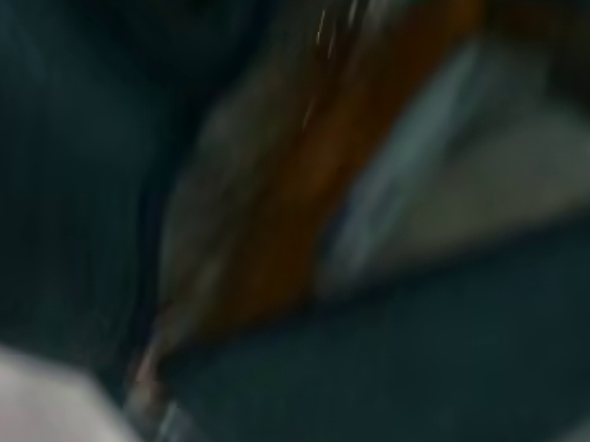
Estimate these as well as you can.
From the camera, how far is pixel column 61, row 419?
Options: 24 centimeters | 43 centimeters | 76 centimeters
43 centimeters
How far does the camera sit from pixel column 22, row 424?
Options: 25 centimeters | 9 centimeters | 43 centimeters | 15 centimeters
43 centimeters
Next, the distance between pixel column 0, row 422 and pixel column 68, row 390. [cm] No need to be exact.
3 centimeters
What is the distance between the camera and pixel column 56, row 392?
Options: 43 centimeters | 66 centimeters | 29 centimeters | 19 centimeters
43 centimeters
